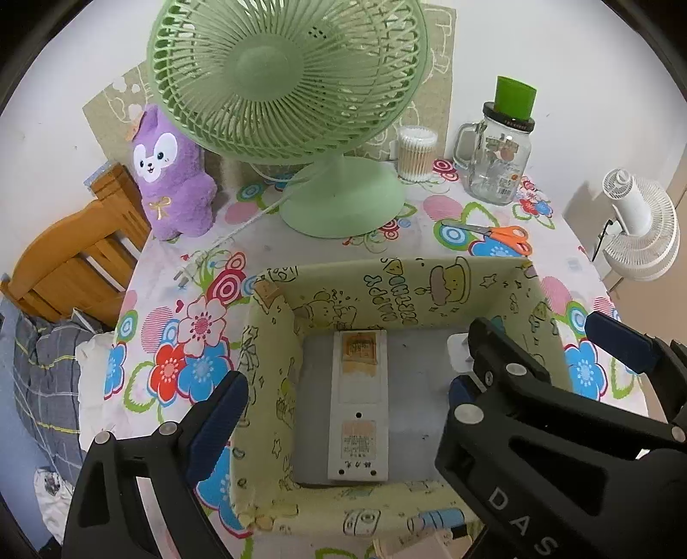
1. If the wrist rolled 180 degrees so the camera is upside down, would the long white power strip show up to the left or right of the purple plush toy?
left
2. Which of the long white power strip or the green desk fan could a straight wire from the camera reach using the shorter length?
the green desk fan
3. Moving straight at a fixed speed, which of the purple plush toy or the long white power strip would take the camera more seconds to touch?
the purple plush toy
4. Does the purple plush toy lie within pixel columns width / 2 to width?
no
